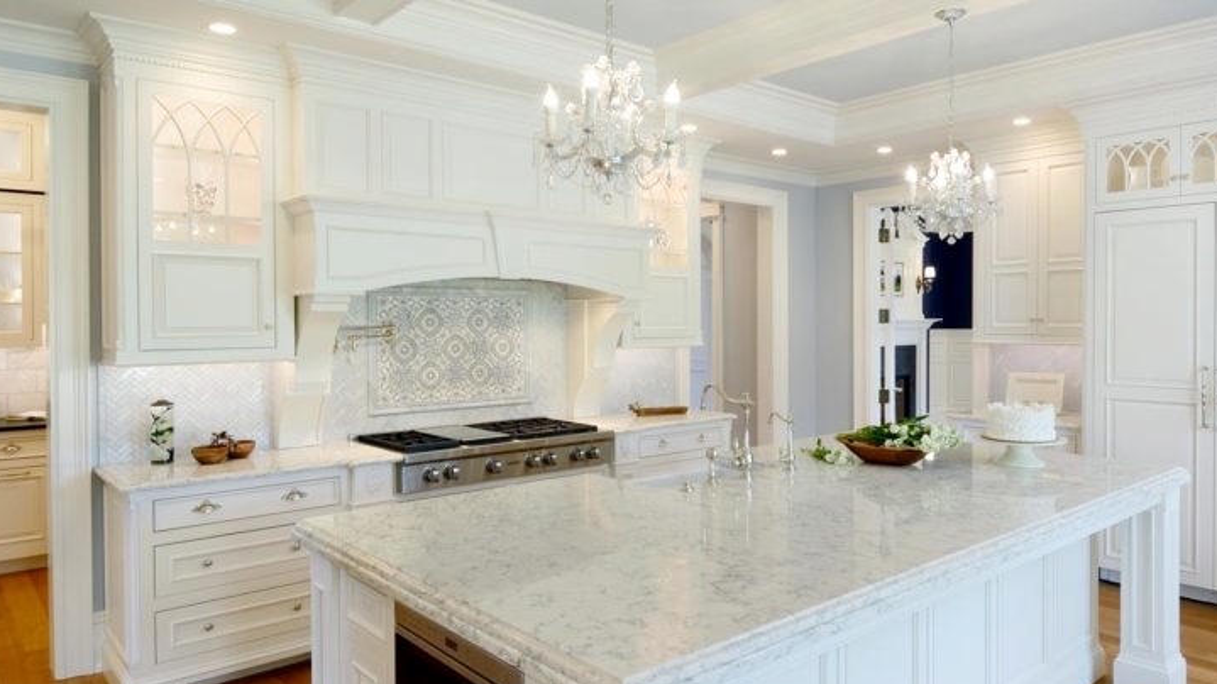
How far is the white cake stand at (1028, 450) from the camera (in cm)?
319.9
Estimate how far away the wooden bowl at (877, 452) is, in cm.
327.0
